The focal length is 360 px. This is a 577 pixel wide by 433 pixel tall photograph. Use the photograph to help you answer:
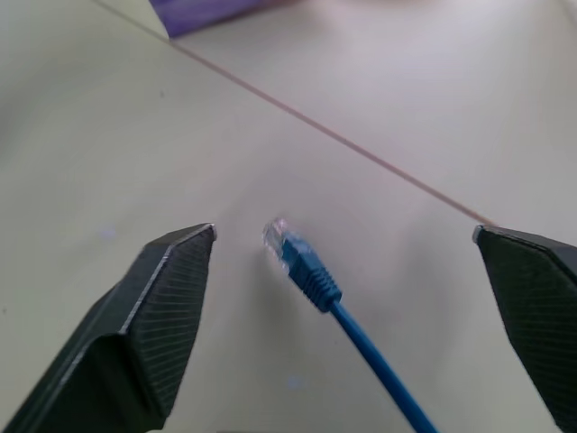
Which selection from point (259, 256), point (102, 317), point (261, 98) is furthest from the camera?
point (261, 98)

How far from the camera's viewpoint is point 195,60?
20.6 cm

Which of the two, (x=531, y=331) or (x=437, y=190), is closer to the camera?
(x=531, y=331)

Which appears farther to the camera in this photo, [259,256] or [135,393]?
[259,256]

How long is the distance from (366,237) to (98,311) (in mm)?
109

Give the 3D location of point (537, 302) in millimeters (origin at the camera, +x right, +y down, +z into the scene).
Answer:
(52, 18, 73)

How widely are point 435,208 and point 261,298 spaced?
8.8 cm

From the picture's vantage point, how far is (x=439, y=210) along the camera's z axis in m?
0.157

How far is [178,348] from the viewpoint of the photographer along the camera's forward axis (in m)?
0.073

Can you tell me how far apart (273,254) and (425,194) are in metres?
0.077

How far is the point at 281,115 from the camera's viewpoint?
185 mm

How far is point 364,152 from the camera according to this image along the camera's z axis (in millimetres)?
174

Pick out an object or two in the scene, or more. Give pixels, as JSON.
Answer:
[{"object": "bright-blue Ethernet cable", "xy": [312, 271]}]

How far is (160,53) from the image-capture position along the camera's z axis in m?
0.208

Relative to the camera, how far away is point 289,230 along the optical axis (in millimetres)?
142

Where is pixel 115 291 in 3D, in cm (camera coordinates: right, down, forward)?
(-3.0, 1.4, 6.3)

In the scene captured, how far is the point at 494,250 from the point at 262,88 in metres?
0.147

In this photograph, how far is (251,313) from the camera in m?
0.120
